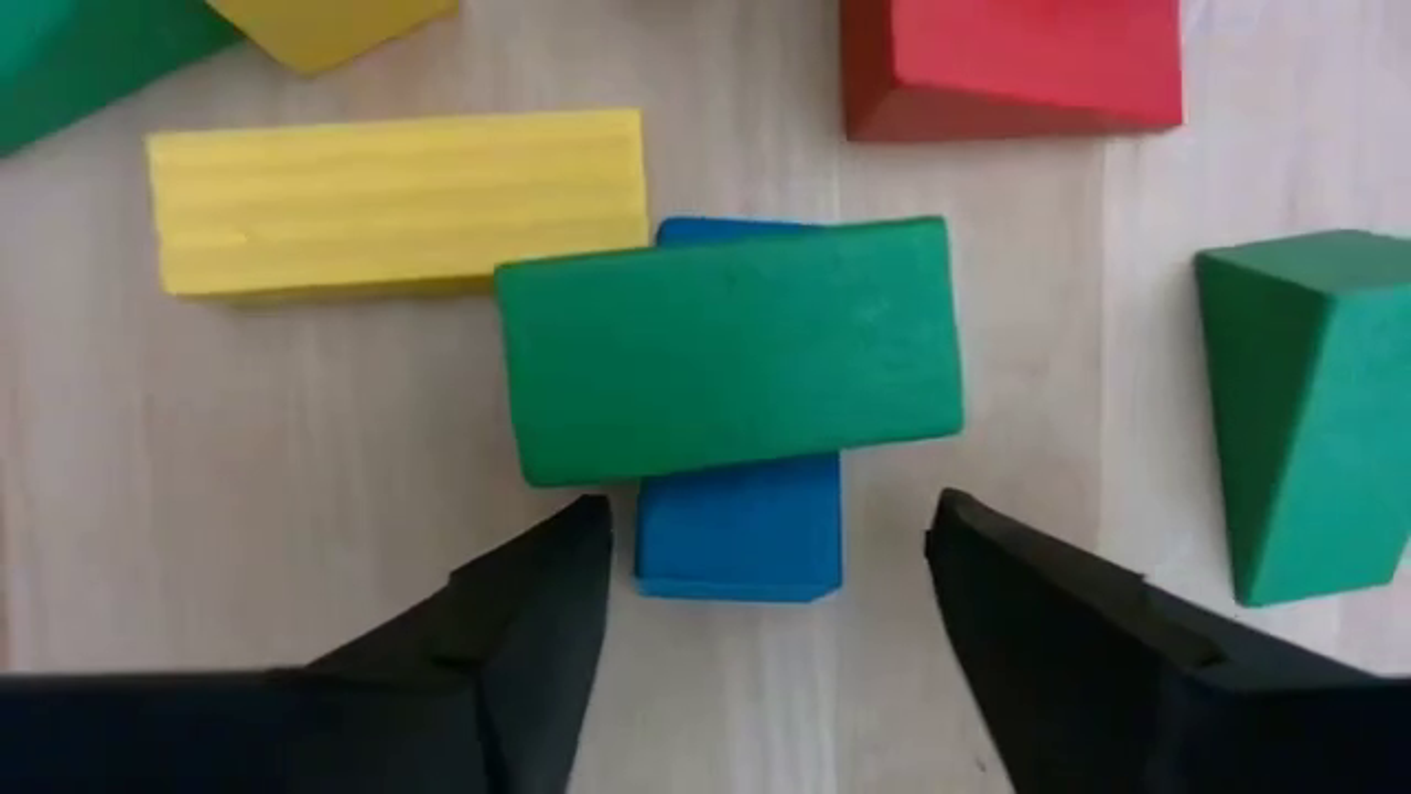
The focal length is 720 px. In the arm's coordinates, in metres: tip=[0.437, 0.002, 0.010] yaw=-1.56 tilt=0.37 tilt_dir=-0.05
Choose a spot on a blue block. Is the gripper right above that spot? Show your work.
Blue block: pixel (741, 526)
Going straight down, the gripper lands at: (781, 521)
Gap right in the picture ≈ -0.006 m
Gap up in the picture ≈ 0.001 m
Picture right, in the arm's axes = (cos(yaw), sin(yaw)) = (cos(-1.56), sin(-1.56)) = (0.011, -1.000)
Picture up, in the arm's axes = (-sin(yaw), cos(yaw)) = (1.000, 0.011)
Move = gap right * picture right + gap up * picture up = -0.006 * (0.011, -1.000) + 0.001 * (1.000, 0.011) = (0.001, 0.006) m
Target = tip + move = (0.437, 0.002) + (0.001, 0.006) = (0.438, 0.008) m
Length of the move = sqrt(0.001^2 + 0.006^2) = 0.006 m
Lined up (within 0.02 m)? 0.006 < 0.02, so yes
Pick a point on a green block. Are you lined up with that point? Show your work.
Green block: pixel (728, 349)
Going straight down, the gripper lands at: (781, 521)
Gap right in the picture ≈ -0.009 m
Gap up in the picture ≈ 0.025 m
Picture right, in the arm's axes = (cos(yaw), sin(yaw)) = (cos(-1.56), sin(-1.56)) = (0.011, -1.000)
Picture up, in the arm's axes = (-sin(yaw), cos(yaw)) = (1.000, 0.011)
Move = gap right * picture right + gap up * picture up = -0.009 * (0.011, -1.000) + 0.025 * (1.000, 0.011) = (0.025, 0.009) m
Target = tip + move = (0.437, 0.002) + (0.025, 0.009) = (0.462, 0.011) m
Length of the move = sqrt(0.025^2 + 0.009^2) = 0.027 m
Lined up (within 0.02 m)? 0.027 >= 0.02, so no
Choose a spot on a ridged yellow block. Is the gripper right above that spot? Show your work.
Ridged yellow block: pixel (397, 199)
Going straight down, the gripper lands at: (781, 521)
Gap right in the picture ≈ -0.056 m
Gap up in the picture ≈ 0.048 m
Picture right, in the arm's axes = (cos(yaw), sin(yaw)) = (cos(-1.56), sin(-1.56)) = (0.011, -1.000)
Picture up, in the arm's axes = (-sin(yaw), cos(yaw)) = (1.000, 0.011)
Move = gap right * picture right + gap up * picture up = -0.056 * (0.011, -1.000) + 0.048 * (1.000, 0.011) = (0.047, 0.057) m
Target = tip + move = (0.437, 0.002) + (0.047, 0.057) = (0.484, 0.059) m
Length of the move = sqrt(0.047^2 + 0.057^2) = 0.074 m
Lined up (within 0.02 m)? 0.074 >= 0.02, so no
